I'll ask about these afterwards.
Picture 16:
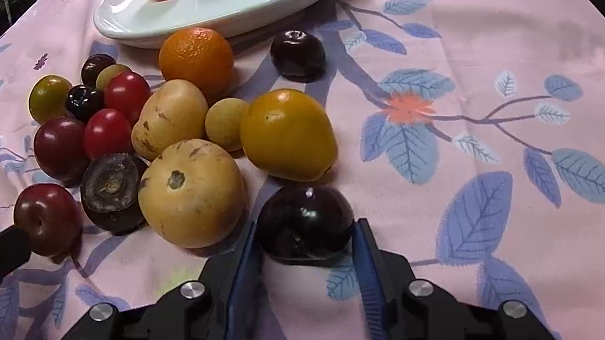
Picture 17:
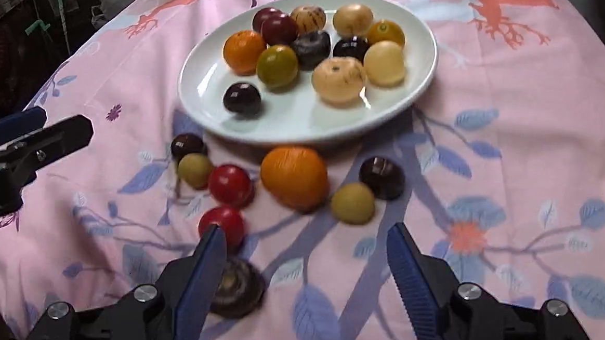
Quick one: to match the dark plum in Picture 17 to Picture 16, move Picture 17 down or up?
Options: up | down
down
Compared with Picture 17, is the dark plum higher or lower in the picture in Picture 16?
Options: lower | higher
lower
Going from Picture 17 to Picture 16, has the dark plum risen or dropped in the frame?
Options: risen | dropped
dropped
